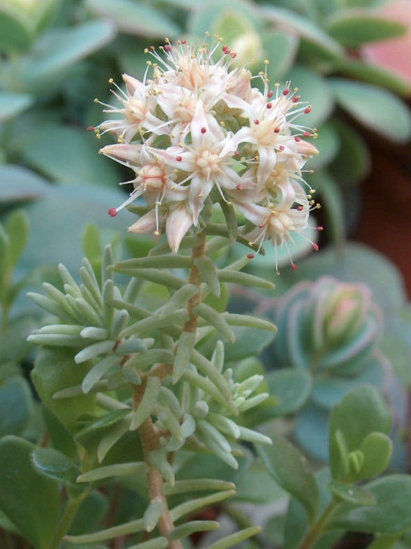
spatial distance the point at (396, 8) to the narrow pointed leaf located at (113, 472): 221 mm
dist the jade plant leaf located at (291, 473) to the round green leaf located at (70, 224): 93 mm
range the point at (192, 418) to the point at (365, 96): 180 mm
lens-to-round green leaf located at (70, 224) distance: 217 mm
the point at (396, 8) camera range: 310 mm
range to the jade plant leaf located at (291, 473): 142 mm
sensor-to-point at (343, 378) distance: 226 mm
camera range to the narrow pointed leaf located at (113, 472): 127 mm
